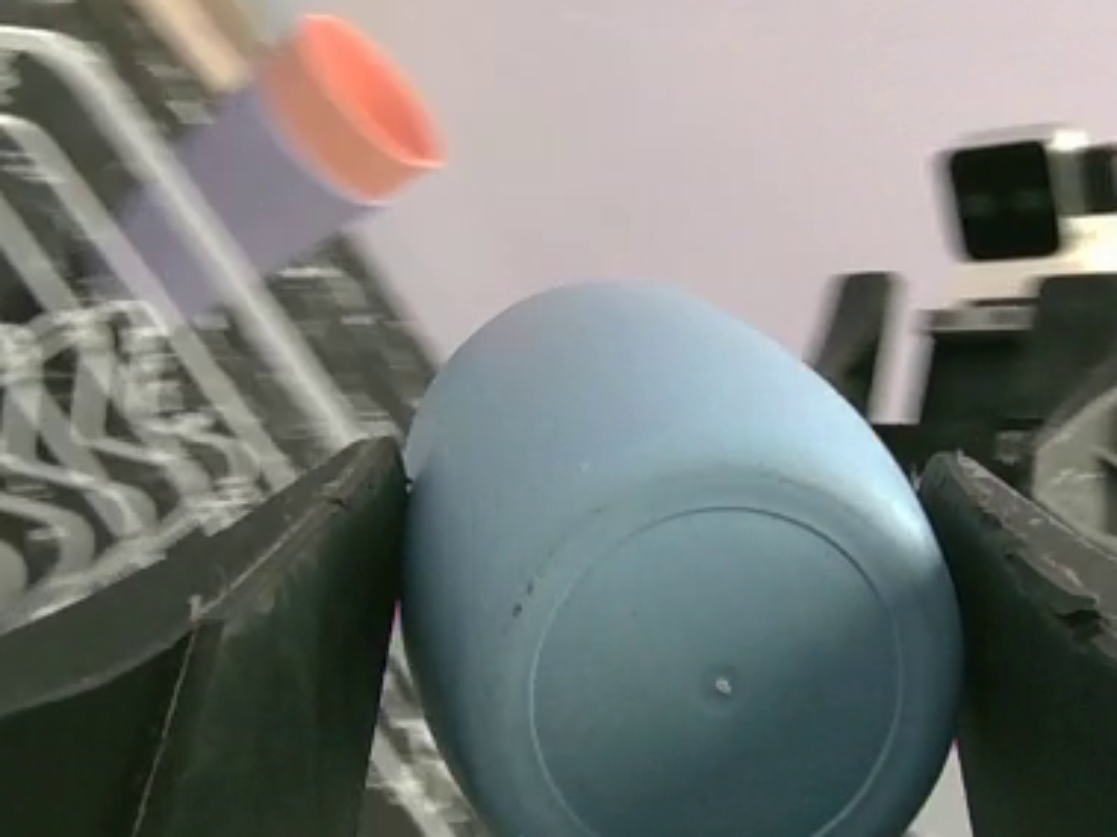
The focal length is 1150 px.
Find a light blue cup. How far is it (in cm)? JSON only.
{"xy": [679, 611], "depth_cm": 10.9}
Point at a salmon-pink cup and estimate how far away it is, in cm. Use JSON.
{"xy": [325, 134], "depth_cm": 50.5}
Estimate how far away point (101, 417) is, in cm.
49.5
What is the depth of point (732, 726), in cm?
11.0
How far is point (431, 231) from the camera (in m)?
0.882
